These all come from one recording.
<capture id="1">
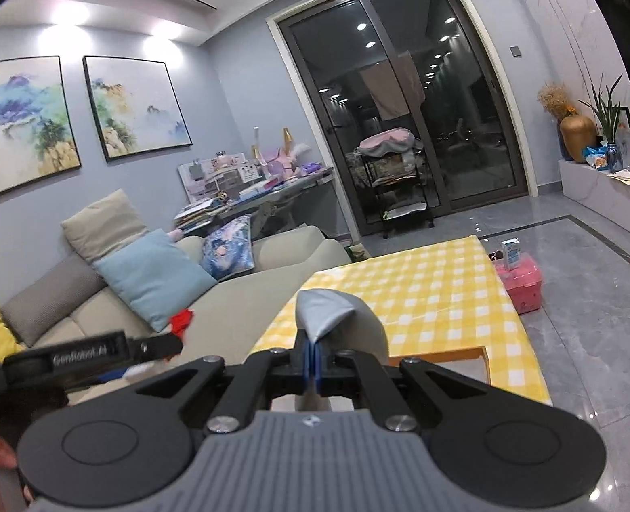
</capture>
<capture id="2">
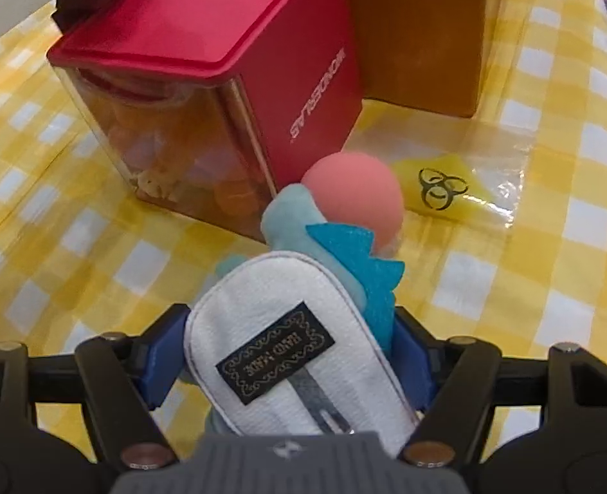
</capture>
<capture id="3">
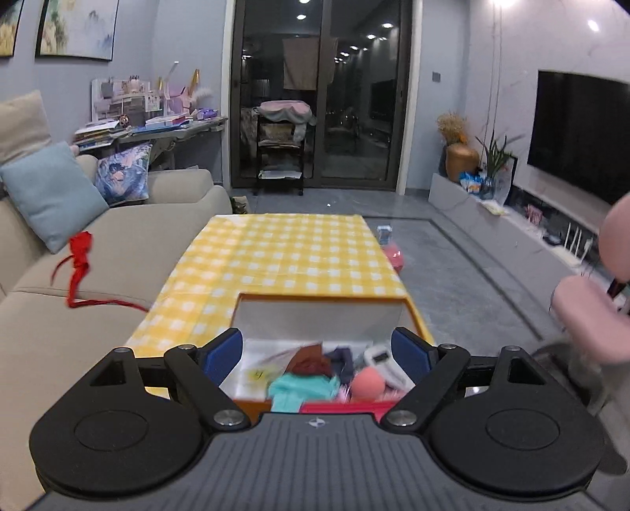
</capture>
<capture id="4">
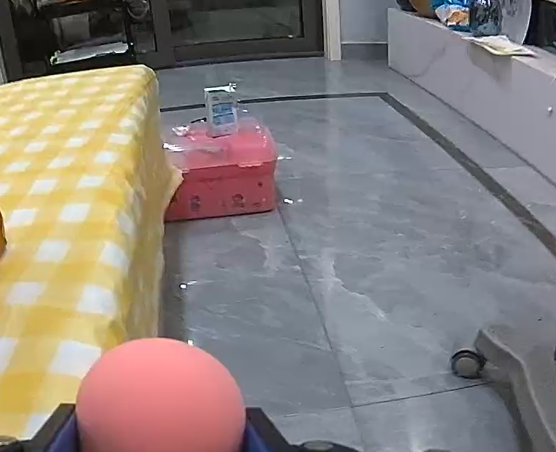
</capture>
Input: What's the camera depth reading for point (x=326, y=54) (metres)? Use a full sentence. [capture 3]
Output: The camera sees point (x=326, y=54) at a depth of 2.13 metres.
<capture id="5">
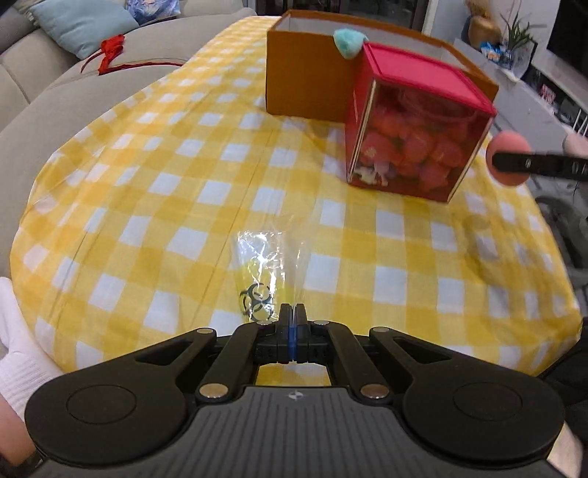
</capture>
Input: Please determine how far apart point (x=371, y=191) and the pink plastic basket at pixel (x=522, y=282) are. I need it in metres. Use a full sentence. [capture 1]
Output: The 3D distance between point (x=371, y=191) and the pink plastic basket at pixel (x=522, y=282) comes to 1.84 metres.
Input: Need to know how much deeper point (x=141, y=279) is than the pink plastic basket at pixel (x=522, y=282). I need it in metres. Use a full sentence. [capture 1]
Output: The additional distance from the camera to point (x=141, y=279), beyond the pink plastic basket at pixel (x=522, y=282), is 0.17 metres.
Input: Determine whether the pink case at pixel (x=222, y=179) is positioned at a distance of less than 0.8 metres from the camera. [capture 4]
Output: no
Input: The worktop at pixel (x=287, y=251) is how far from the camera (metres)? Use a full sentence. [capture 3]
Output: The range from the camera to the worktop at pixel (x=287, y=251) is 0.84 metres.
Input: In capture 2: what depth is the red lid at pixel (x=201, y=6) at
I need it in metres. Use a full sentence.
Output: Judging by eye, the red lid at pixel (x=201, y=6) is 0.19 metres from the camera.
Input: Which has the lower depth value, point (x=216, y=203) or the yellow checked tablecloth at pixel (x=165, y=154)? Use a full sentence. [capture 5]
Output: Checking point (x=216, y=203) against the yellow checked tablecloth at pixel (x=165, y=154), the one with less depth is point (x=216, y=203).
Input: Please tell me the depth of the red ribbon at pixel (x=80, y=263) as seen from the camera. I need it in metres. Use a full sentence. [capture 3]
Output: The camera's distance to the red ribbon at pixel (x=80, y=263) comes out to 0.65 metres.
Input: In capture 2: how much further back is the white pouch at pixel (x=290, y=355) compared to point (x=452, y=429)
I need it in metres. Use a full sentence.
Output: How much farther the white pouch at pixel (x=290, y=355) is than point (x=452, y=429) from the camera: 0.06 metres.
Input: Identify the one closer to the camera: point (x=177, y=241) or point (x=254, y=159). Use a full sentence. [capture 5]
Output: Between point (x=177, y=241) and point (x=254, y=159), the lens is nearest to point (x=177, y=241).
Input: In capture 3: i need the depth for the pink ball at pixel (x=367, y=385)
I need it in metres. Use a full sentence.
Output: The camera is separated from the pink ball at pixel (x=367, y=385) by 0.40 metres.
